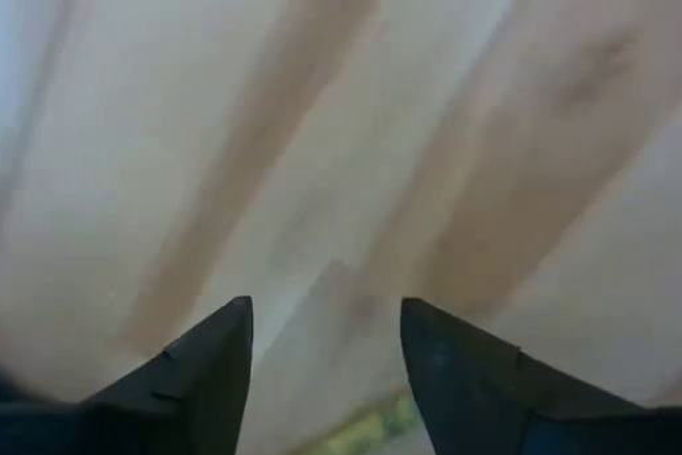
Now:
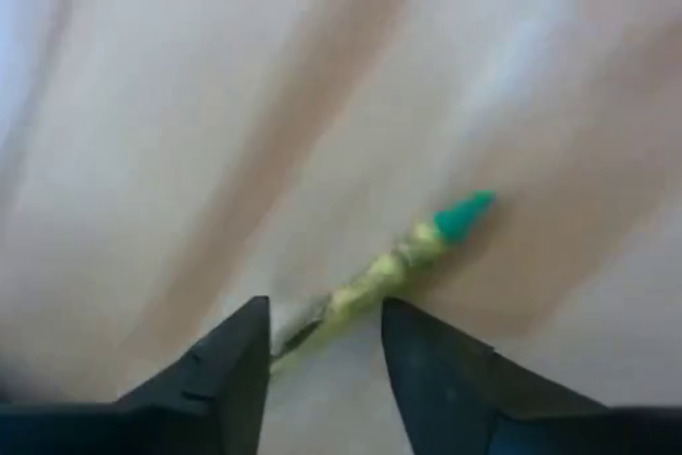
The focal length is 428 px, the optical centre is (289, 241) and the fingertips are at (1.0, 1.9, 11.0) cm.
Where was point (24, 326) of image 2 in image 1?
[19, 326]
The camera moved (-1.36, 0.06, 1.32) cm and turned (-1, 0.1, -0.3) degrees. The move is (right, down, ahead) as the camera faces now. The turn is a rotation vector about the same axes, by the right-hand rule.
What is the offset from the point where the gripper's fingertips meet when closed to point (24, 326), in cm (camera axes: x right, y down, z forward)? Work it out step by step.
Match in image 1: (19, 326)
Lens distortion: small
With the camera's turn undone = (19, 326) rotated by (1, -0.1, 0.3) degrees = (18, 317)
Parallax in y = 317 - 326 = -9 px, too small to triangulate
Depth by eye ≈ 14.5 cm
Right of the camera = (x - centre x) · depth / focal length = (24 - 289) · 14.5 / 428 = -9.0 cm
Down from the camera = (y - centre y) · depth / focal length = (326 - 241) · 14.5 / 428 = 2.9 cm
From the fingertips = (right, down, depth) - fingertips = (-9.0, 2.9, 14.5) - (1.0, 1.9, 11.0) = (-10.0, 1.0, 3.5) cm
Between the fingers? no
